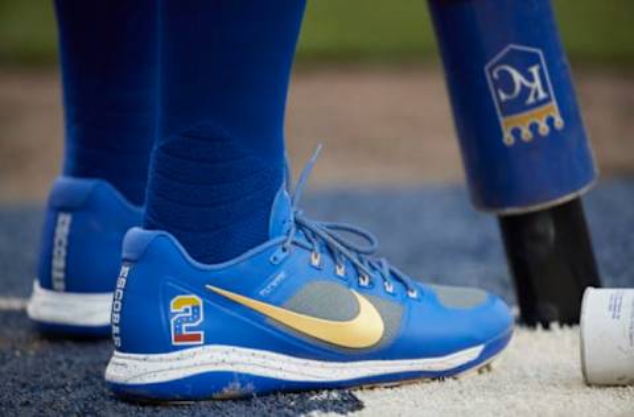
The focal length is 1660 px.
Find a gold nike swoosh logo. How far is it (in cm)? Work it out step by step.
Pixel: (321, 326)
Opposite edges: (208, 288), (382, 334)
Size in pixels = √((382 - 208)² + (334 - 288)²) = 180 px
True size ≈ 13.6 cm
Depth = focal length × true size / size in pixels = 1660 × 13.6 / 180 = 125.4 cm
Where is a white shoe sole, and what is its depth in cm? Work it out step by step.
Pixel: (267, 366)
Opposite edges: (106, 368), (478, 355)
Size in pixels = √((478 - 106)² + (368 - 355)²) = 372 px
True size ≈ 27.5 cm
Depth = focal length × true size / size in pixels = 1660 × 27.5 / 372 = 122.7 cm
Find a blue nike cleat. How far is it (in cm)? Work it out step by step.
Pixel: (288, 316)
Opposite edges: (114, 316), (510, 316)
Size in pixels = 510 - 114 = 396 px
True size ≈ 29.6 cm
Depth = focal length × true size / size in pixels = 1660 × 29.6 / 396 = 124.1 cm
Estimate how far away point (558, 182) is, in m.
1.444
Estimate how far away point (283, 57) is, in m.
1.229
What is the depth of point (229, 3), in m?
1.192
